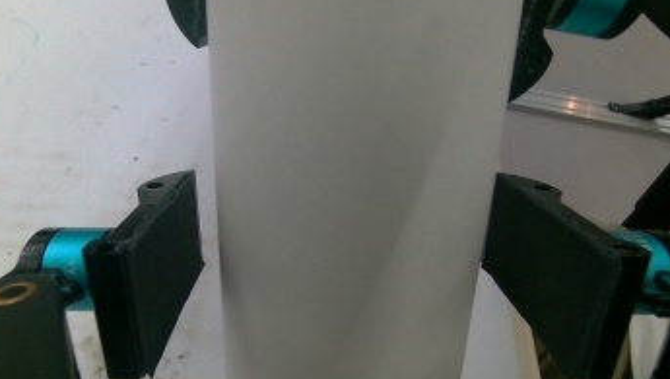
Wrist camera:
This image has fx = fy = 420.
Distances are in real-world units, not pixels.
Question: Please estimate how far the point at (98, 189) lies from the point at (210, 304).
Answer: Around 9.1 centimeters.

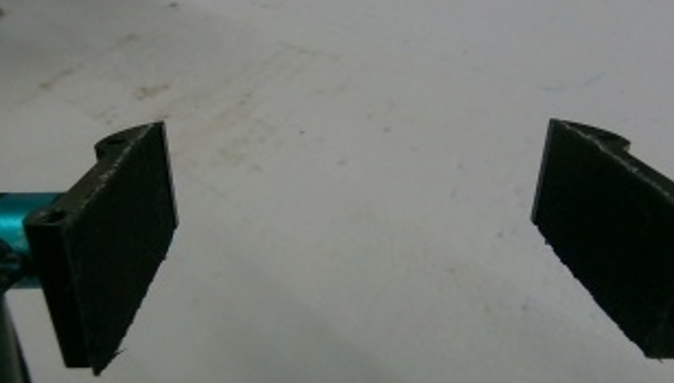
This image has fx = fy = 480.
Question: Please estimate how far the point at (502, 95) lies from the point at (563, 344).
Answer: Around 14.3 centimeters.

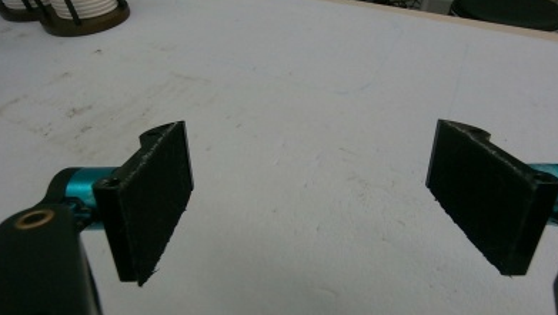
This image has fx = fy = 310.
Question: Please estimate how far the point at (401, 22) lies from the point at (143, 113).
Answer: Around 31.6 centimeters.

